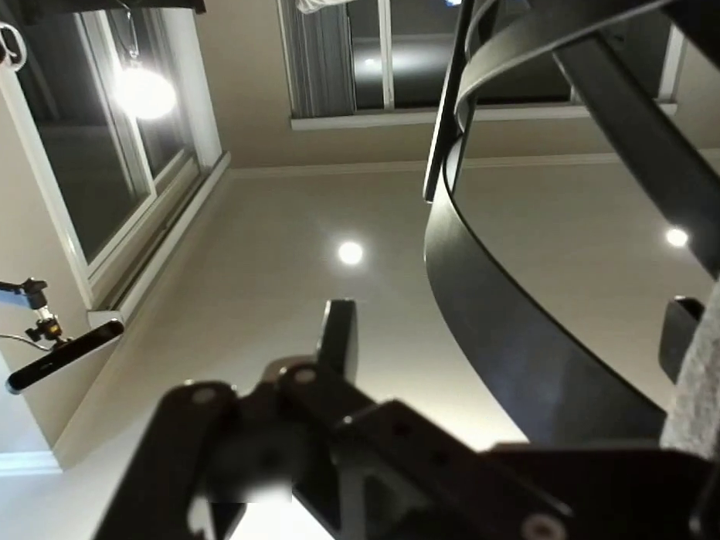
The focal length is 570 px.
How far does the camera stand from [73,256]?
2.443 metres

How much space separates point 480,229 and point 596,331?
116.7cm

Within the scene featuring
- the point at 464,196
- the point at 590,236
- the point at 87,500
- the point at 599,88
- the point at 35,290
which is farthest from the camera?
the point at 464,196

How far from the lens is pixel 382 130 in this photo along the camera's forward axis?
4.452m

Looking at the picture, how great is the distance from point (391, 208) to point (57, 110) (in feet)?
7.488

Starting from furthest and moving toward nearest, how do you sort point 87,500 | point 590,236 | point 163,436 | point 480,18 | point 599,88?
point 590,236, point 87,500, point 480,18, point 599,88, point 163,436

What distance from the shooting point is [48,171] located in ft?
7.543

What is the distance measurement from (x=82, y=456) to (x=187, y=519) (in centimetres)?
250.9

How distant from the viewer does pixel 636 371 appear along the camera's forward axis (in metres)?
2.429

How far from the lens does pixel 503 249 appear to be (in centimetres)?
338.9

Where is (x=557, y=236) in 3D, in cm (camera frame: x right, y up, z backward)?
(124.2, 20.9, -347.0)

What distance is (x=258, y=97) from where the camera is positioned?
14.007 ft

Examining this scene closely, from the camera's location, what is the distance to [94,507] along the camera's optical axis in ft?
6.732

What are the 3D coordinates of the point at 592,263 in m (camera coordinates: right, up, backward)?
(1.357, 0.041, -3.209)

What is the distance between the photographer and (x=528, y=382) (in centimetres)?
22.1

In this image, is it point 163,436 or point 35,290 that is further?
point 35,290

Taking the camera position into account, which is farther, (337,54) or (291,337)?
(337,54)

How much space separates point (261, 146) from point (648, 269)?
9.628 feet

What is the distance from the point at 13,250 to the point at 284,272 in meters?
1.459

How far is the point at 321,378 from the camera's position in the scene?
115 mm

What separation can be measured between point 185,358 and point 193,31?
2149mm

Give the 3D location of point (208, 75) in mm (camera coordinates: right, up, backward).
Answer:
(-1074, 1393, -4153)
